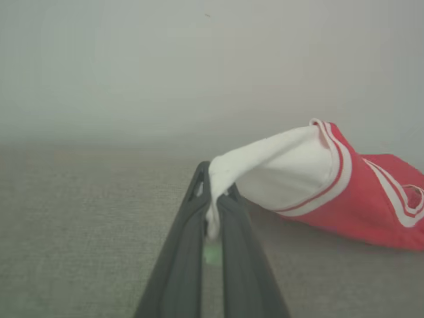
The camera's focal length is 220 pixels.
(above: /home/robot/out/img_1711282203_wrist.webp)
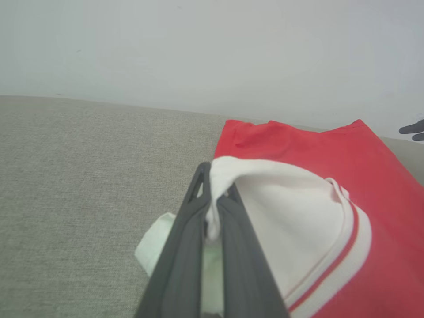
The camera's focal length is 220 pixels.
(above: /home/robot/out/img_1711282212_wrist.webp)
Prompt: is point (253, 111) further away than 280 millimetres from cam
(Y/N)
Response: Y.

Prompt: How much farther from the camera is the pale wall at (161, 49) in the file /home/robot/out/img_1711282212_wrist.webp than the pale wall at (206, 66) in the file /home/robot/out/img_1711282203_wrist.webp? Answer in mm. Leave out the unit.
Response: 124

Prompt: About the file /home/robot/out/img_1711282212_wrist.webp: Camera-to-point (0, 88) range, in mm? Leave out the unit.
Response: 509

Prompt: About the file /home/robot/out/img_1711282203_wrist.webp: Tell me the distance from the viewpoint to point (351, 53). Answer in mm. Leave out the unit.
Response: 353

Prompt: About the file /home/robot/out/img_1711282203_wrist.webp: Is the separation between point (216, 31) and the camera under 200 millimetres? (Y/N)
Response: N.

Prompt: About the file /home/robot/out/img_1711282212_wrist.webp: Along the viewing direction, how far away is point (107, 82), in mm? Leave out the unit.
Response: 522

